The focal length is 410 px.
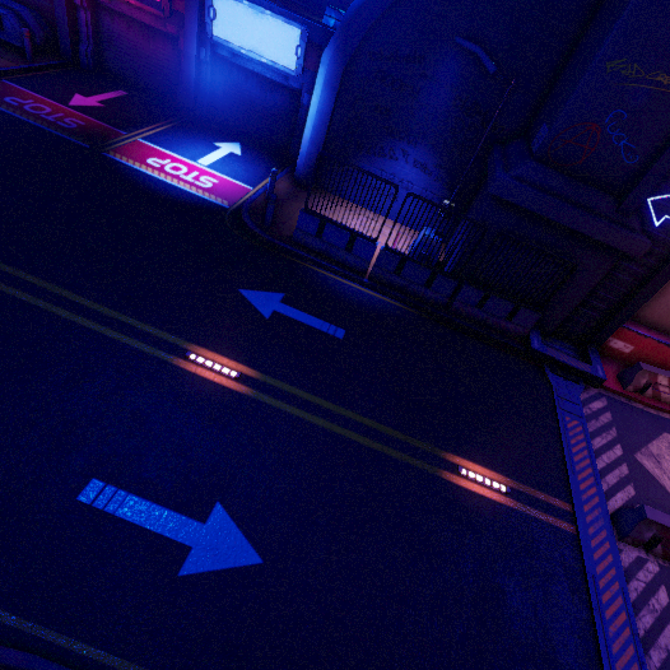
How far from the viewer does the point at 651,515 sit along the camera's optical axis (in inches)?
320

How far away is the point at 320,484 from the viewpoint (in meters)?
7.56

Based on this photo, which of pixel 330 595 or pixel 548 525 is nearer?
pixel 330 595

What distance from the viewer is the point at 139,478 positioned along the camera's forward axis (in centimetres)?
680

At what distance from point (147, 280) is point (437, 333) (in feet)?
25.5

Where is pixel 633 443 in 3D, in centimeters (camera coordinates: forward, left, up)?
(1084, -822, -299)

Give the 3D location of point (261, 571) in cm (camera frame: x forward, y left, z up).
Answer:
(635, 110, -360)

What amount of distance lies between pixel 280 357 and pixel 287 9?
12.6m

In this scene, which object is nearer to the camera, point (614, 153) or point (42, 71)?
point (614, 153)

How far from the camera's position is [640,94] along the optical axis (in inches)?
351

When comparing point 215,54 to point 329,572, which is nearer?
point 329,572

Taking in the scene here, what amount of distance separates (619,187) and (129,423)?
12.6 meters

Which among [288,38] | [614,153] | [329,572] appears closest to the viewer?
[329,572]

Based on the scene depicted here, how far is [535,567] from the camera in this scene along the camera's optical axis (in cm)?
759

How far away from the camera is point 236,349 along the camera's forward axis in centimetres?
922

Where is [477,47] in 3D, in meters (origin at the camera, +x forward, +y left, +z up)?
(10.02, -3.61, 7.29)

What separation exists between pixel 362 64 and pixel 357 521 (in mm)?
13072

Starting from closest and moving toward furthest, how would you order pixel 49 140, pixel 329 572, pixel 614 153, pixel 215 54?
pixel 329 572, pixel 614 153, pixel 49 140, pixel 215 54

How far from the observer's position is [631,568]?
8132 millimetres

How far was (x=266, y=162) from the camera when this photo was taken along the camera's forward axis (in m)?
16.3

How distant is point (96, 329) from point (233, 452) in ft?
12.8

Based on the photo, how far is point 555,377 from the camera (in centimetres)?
1173

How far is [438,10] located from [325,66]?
12.0 ft
